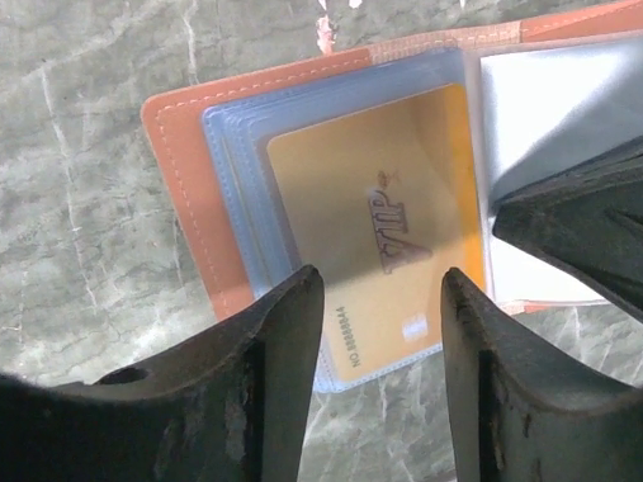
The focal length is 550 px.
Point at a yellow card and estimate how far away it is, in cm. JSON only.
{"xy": [373, 169], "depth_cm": 15.0}
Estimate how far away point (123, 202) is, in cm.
14.1
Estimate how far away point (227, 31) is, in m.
0.133
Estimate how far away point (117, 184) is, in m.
0.138
